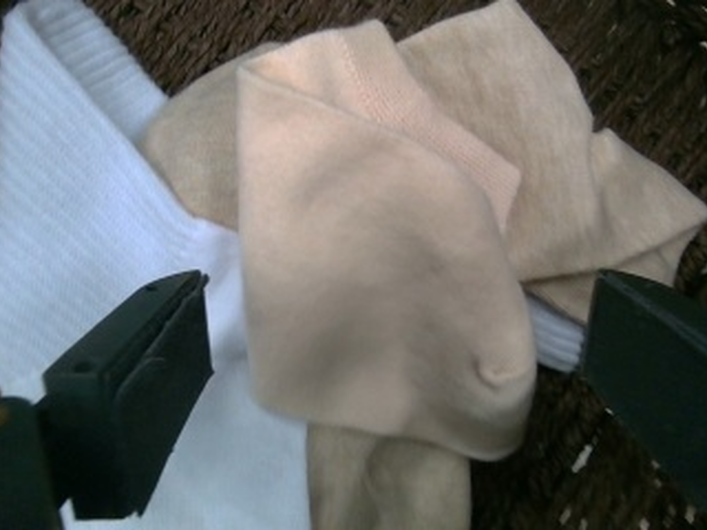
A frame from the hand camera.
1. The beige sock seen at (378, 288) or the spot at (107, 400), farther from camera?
the beige sock seen at (378, 288)
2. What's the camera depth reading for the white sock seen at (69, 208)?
12.2 centimetres
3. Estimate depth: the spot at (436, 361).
12.9 centimetres
